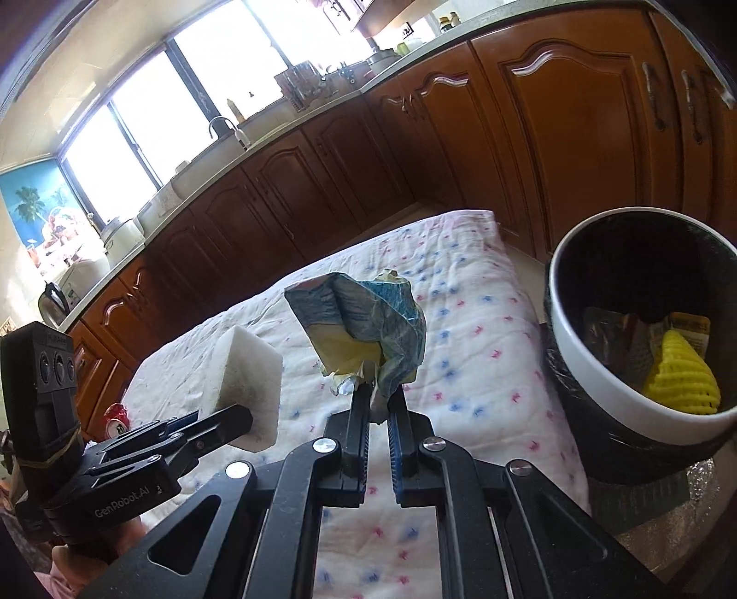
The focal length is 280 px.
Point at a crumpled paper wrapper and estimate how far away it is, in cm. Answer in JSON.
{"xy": [364, 332], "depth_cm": 11.6}
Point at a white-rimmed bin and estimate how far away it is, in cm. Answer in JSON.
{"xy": [594, 360], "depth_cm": 10.9}
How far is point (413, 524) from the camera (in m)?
0.120
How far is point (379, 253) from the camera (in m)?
0.333
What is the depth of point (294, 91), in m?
1.324
